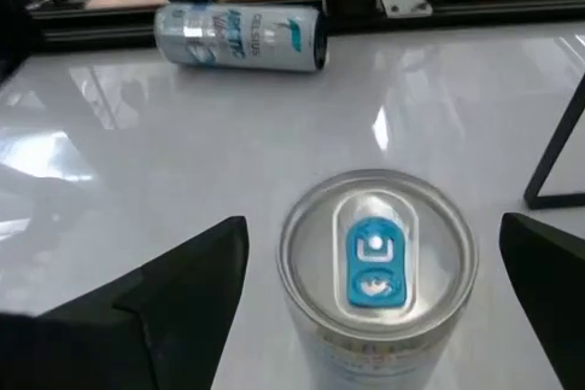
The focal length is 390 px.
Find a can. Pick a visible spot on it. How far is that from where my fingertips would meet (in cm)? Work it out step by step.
Where the fingertips would meet: at (376, 237), depth ≈ 10.9 cm
Can: at (211, 34), depth ≈ 35.6 cm
Ahead = object depth - fingertip depth = 35.6 - 10.9 = 24.7 cm
Right of the fingertips ≈ -12.6 cm
Down from the fingertips ≈ -14.4 cm
Distance = √(ahead² + right² + down²) = √(24.7² + (-12.6)² + (-14.4)²) = 31.2 cm
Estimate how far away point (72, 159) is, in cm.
32.5
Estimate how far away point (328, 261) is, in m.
0.098
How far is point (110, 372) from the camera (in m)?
0.051
